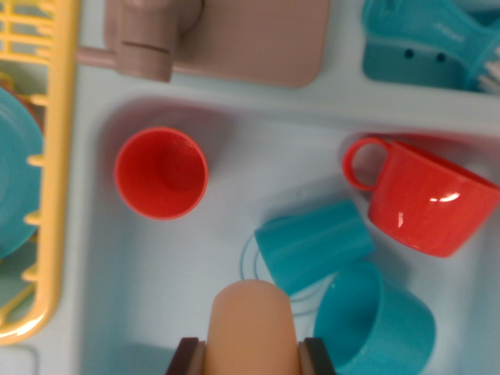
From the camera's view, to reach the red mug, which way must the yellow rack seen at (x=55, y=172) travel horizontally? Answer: Right
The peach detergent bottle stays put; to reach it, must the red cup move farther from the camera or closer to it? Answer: Closer
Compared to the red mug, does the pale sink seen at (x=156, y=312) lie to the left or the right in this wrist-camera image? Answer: Left
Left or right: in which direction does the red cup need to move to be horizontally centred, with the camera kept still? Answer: Right
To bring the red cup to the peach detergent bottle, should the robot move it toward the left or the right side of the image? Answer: Right
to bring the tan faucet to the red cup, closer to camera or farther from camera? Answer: Farther
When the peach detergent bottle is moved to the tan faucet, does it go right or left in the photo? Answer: Left
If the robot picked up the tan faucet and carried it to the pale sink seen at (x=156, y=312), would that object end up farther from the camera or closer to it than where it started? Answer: Farther
